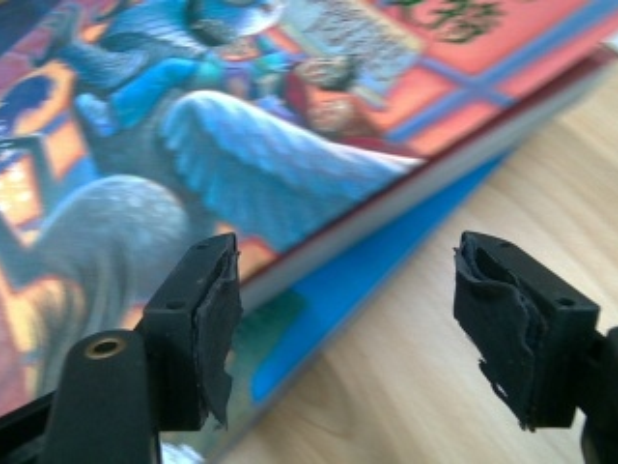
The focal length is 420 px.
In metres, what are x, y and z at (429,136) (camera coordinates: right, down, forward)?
(0.038, -0.030, 0.130)

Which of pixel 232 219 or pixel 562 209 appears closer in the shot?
pixel 232 219

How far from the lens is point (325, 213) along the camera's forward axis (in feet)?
0.406

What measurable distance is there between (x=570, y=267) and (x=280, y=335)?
125 millimetres

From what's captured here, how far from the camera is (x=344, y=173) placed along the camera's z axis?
0.423 feet

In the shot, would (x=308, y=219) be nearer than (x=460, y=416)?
Yes

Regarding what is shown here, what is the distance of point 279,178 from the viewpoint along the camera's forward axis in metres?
0.130

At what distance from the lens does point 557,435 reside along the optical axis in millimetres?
145

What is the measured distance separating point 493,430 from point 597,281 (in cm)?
7.6

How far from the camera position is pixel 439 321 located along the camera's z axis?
162mm

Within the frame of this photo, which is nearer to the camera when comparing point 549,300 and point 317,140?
point 549,300

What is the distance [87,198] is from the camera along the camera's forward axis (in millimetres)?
131

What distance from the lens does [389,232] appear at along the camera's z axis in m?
0.139

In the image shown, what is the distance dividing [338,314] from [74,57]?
0.138m

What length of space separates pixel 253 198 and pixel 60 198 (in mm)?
61

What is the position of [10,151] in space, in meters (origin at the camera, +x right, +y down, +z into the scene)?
(-0.099, -0.027, 0.139)

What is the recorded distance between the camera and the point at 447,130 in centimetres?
13.0

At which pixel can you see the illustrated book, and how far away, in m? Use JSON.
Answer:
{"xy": [196, 145], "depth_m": 0.138}
